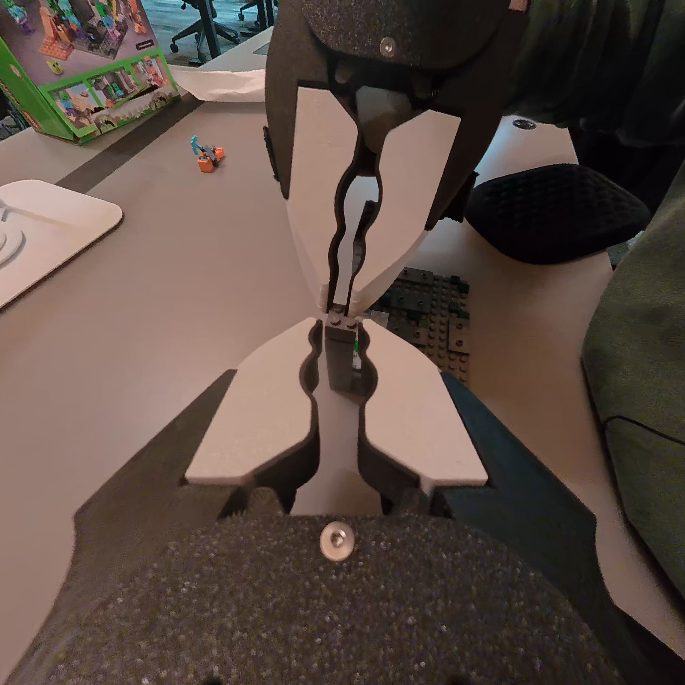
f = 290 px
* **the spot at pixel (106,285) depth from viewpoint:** 25.4 cm
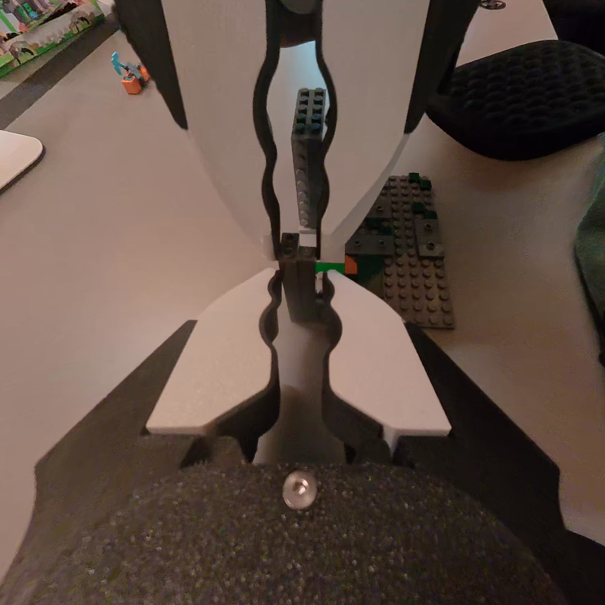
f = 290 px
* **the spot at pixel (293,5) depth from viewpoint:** 8.6 cm
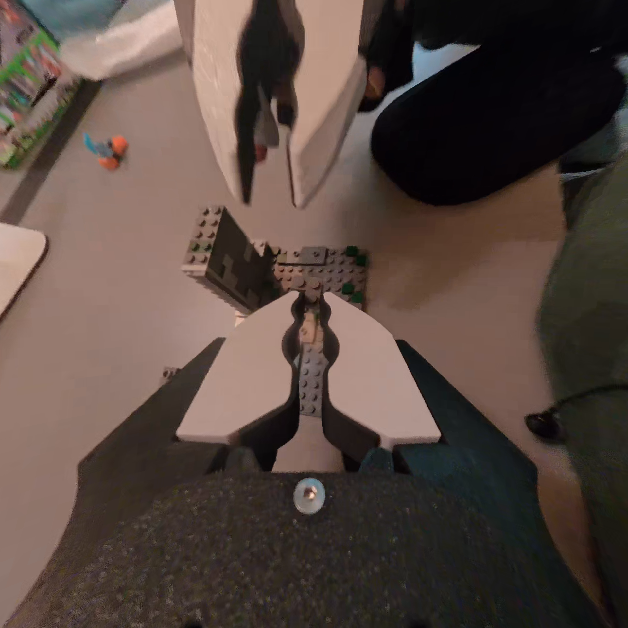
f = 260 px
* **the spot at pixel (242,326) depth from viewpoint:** 10.0 cm
